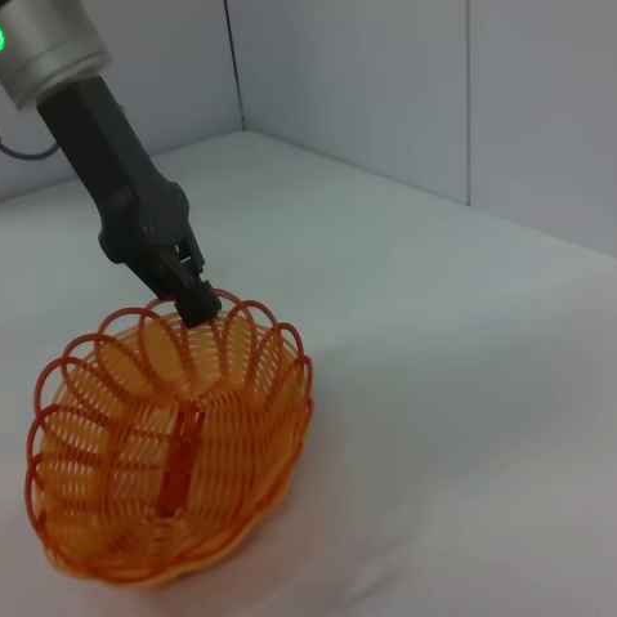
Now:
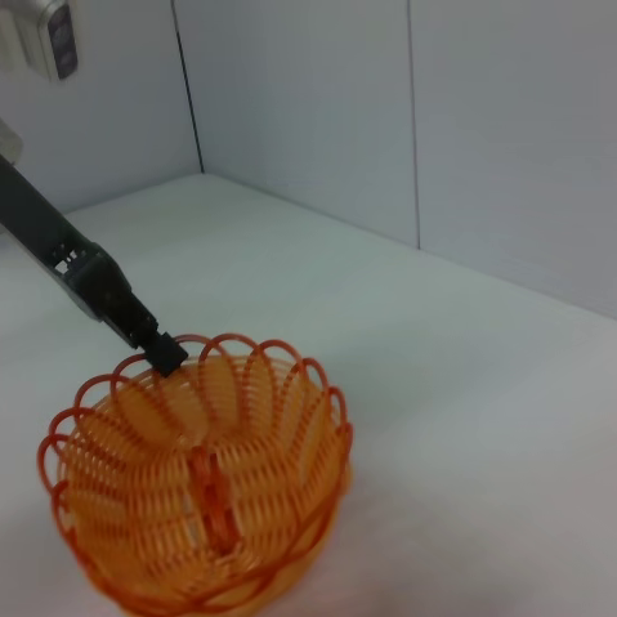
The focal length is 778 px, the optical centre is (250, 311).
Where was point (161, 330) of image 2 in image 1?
[203, 277]
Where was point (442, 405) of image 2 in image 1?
[491, 358]
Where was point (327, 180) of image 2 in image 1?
[372, 135]
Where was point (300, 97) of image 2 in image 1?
[347, 48]
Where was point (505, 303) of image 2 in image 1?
[556, 259]
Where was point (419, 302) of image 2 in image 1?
[467, 257]
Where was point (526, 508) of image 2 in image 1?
[579, 460]
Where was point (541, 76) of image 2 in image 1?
[603, 22]
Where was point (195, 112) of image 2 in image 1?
[236, 66]
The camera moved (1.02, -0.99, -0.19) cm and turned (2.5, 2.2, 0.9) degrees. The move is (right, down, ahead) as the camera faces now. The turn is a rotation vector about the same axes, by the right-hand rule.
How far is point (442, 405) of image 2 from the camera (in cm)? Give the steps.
In image 1: (491, 358)
Lens distortion: small
Without the rotation = (491, 358) rotated by (-2.5, -2.2, -0.9) degrees = (460, 388)
Disparity in x = 460 - 442 = 18 px
Pixels from centre = 460 - 250 = 210 px
Depth = (focal length × move right - pixels from centre × move ahead) / disparity = (778 × 1.02 - 210 × (-0.19)) / 18 = (793.56 - (-39.9)) / 18 = 833.46 / 18 = 46.3 cm
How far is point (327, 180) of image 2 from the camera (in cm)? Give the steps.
In image 1: (372, 135)
Lens distortion: small
Without the rotation = (372, 135) rotated by (-2.5, -2.2, -0.9) degrees = (338, 170)
Disparity in x = 338 - 327 = 11 px
Pixels from centre = 338 - 250 = 88 px
Depth = (focal length × move right - pixels from centre × move ahead) / disparity = (778 × 1.02 - 88 × (-0.19)) / 11 = (793.56 - (-16.72)) / 11 = 810.28 / 11 = 73.7 cm
